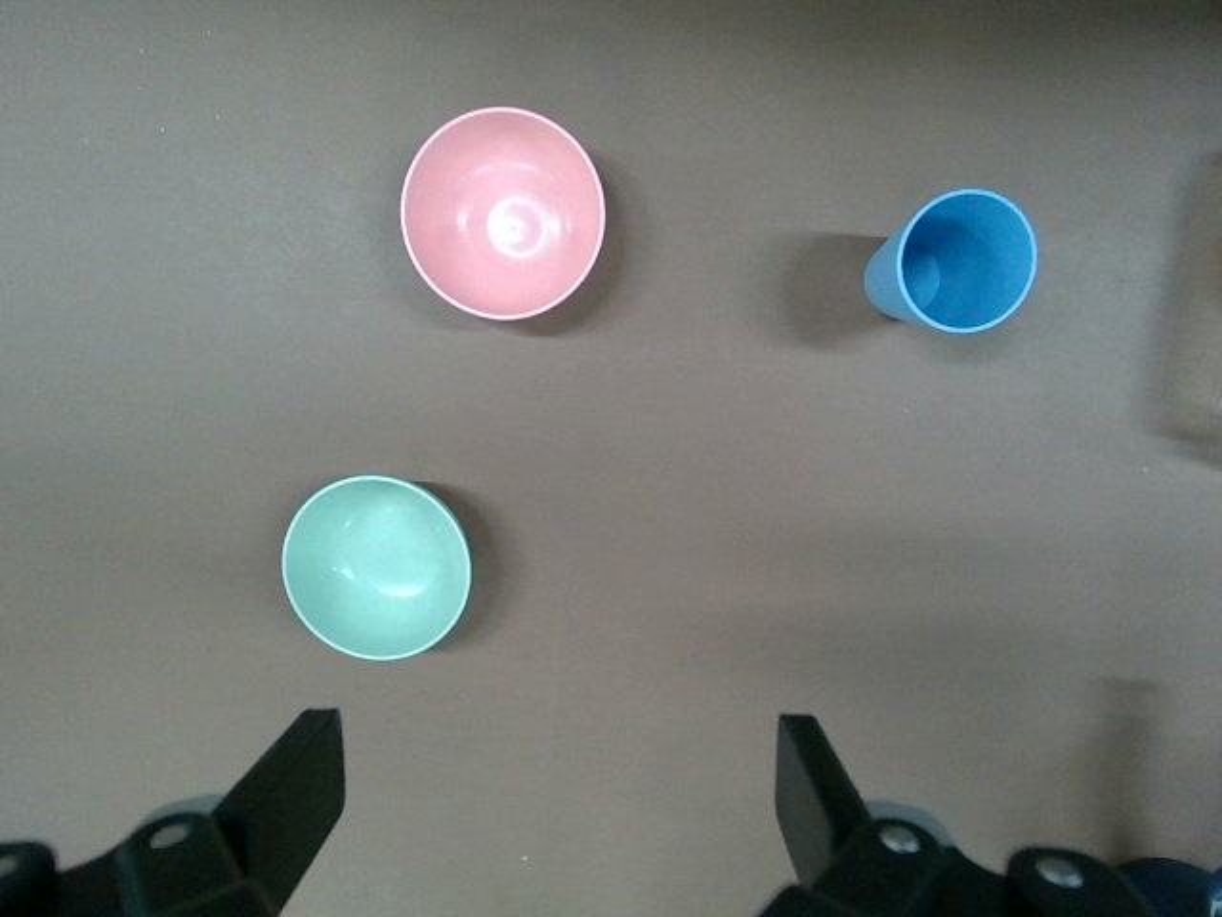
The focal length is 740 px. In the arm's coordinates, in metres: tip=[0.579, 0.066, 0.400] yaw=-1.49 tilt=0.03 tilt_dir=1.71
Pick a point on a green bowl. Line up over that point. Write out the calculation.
Green bowl: pixel (375, 568)
Where the gripper would land: (611, 478)
Gap right in the picture ≈ -0.184 m
Gap up in the picture ≈ -0.068 m
Picture right, in the arm's axes = (cos(yaw), sin(yaw)) = (cos(-1.49), sin(-1.49)) = (0.081, -0.997)
Picture up, in the arm's axes = (-sin(yaw), cos(yaw)) = (0.997, 0.081)
Move = gap right × picture right + gap up × picture up = -0.184 × (0.081, -0.997) + (-0.068) × (0.997, 0.081) = (-0.083, 0.178) m
New position = tip + move = (0.579, 0.066) + (-0.083, 0.178) = (0.496, 0.244) m
Length of the move = √((-0.083)² + 0.178²) = 0.196 m
Lined up already (within 0.02 m)? 0.196 ≥ 0.02, so no
